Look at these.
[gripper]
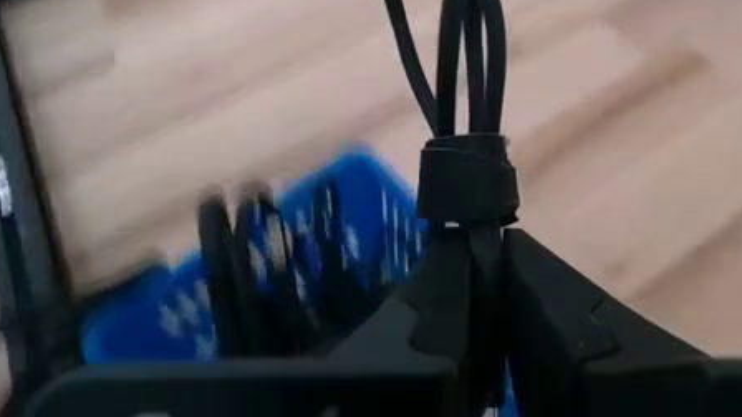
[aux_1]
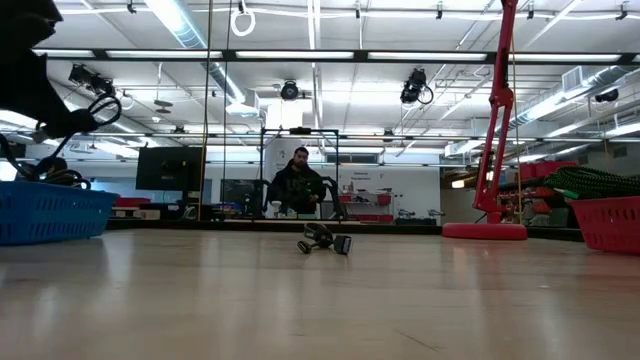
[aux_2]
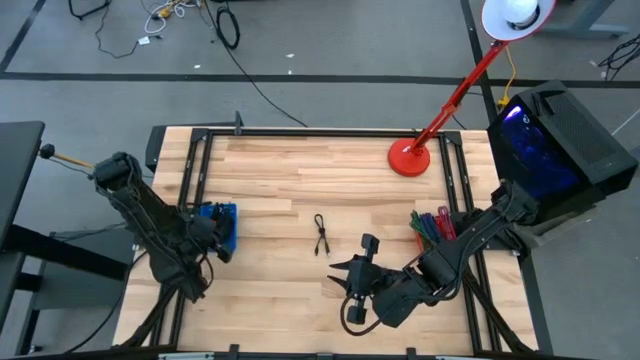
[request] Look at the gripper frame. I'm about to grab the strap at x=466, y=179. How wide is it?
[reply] 18 mm
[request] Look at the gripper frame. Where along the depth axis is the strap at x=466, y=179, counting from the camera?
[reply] 98 mm
